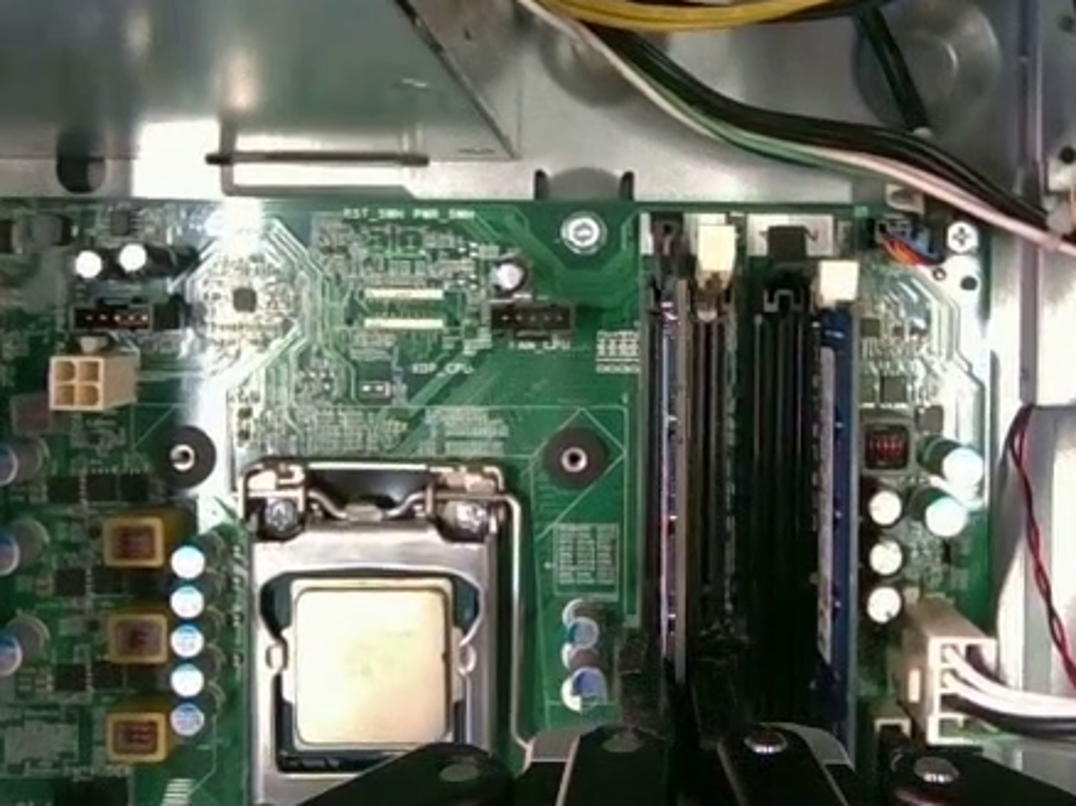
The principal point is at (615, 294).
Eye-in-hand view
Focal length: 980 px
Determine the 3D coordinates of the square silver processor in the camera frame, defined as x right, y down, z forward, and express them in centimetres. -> (-4.6, 6.6, 18.2)
